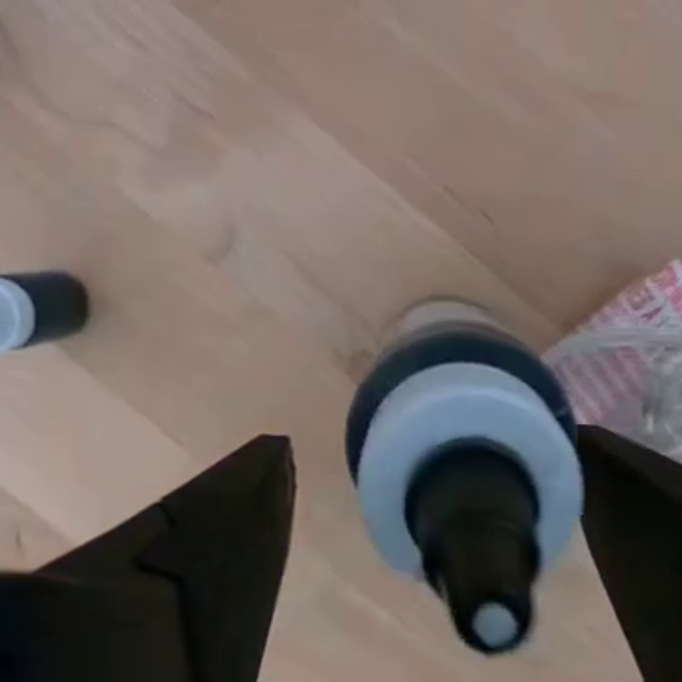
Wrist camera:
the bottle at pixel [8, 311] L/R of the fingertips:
Left.
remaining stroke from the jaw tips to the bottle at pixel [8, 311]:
3.8 cm.
